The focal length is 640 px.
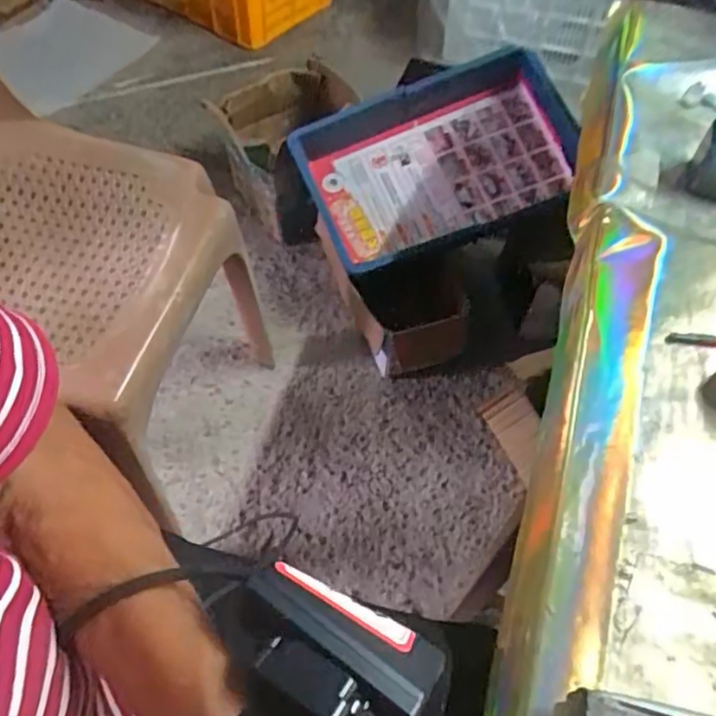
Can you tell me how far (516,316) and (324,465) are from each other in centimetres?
37.5

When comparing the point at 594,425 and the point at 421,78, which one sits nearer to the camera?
the point at 594,425

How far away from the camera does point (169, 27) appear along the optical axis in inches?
52.42

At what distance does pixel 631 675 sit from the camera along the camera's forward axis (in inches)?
13.52

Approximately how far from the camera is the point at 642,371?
44.6cm

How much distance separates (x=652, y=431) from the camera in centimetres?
42.1

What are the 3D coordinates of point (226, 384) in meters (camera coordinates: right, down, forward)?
(-0.215, 0.043, 1.040)

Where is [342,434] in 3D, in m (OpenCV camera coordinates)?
(-0.024, 0.119, 0.990)

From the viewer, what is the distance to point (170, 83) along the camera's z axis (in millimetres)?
1335

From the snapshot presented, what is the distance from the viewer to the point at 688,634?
1.167 ft

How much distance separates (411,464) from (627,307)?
1.760 ft

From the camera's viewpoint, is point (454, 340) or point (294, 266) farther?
point (294, 266)

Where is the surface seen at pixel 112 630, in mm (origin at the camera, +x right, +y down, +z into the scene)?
(-89, 100, 232)

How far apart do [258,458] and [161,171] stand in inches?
17.90

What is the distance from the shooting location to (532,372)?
2.968 ft

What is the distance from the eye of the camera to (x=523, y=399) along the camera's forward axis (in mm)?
866

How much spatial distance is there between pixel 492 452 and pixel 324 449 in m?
0.259

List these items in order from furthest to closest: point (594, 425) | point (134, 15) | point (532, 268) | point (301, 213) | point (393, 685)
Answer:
point (134, 15)
point (301, 213)
point (532, 268)
point (594, 425)
point (393, 685)

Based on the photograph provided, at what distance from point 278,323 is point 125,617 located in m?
0.883

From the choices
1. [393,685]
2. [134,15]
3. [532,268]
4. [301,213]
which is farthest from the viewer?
[134,15]

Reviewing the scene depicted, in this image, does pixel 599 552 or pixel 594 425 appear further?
pixel 594 425

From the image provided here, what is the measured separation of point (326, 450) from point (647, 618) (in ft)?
2.164

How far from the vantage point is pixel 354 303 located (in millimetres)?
1074
